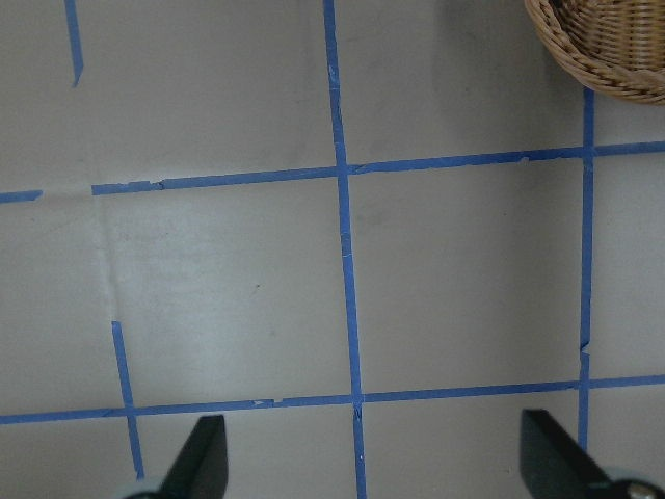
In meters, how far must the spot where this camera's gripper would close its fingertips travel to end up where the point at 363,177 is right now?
0.34

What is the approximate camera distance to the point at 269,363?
508mm

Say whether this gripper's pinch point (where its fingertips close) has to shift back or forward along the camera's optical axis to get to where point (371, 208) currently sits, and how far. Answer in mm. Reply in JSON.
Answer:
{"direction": "forward", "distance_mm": 317}

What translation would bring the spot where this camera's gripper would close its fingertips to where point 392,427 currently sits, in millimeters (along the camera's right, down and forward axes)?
(50, 133, 358)

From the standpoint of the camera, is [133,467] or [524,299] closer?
[524,299]

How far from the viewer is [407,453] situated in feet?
1.72

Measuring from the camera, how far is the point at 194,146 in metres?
0.47

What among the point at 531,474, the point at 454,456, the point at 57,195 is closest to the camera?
the point at 531,474

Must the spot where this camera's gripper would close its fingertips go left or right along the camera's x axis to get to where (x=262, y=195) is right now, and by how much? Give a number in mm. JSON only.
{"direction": "left", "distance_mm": 83}

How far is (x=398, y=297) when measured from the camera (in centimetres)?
49.3

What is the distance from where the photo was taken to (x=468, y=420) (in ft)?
1.69

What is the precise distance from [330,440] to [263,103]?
357 millimetres

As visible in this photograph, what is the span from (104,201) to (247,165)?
149 millimetres

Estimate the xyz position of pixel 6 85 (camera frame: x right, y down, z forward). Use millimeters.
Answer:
(-318, -159, 465)

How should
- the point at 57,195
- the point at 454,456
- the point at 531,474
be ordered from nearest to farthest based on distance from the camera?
the point at 531,474
the point at 57,195
the point at 454,456

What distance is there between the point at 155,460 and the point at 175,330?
0.503ft

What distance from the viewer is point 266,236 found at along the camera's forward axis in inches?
19.08

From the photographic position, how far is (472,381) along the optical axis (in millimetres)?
506

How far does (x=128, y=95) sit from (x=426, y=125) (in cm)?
28.8

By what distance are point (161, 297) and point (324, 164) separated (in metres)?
0.22

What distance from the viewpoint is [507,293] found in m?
0.49

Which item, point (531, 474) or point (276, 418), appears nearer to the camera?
point (531, 474)

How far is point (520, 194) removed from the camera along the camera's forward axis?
471 millimetres

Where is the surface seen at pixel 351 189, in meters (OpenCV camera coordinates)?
(0.017, -0.059, 0.474)

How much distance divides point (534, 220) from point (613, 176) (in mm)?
85

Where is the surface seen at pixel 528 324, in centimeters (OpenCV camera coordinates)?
(19.8, 7.7, 49.4)
